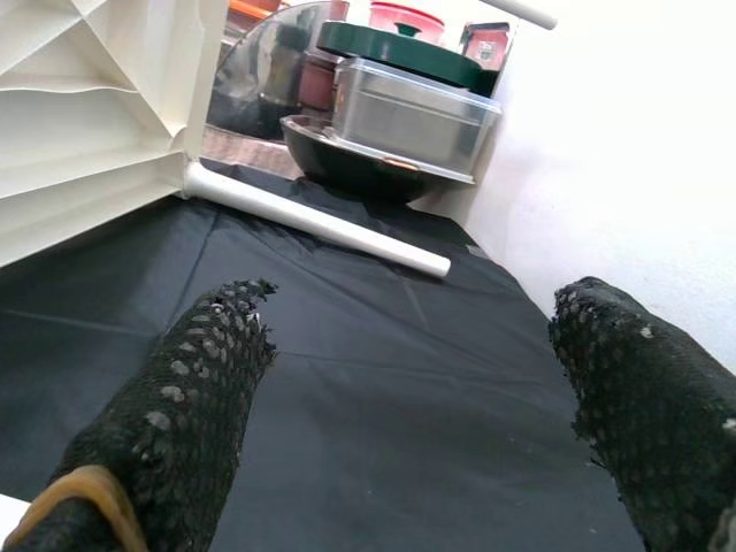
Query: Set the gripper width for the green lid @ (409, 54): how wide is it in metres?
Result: 0.051
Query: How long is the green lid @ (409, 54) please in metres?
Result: 0.301
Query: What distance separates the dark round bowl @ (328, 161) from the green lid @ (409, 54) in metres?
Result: 0.231
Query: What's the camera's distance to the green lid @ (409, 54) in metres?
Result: 0.777
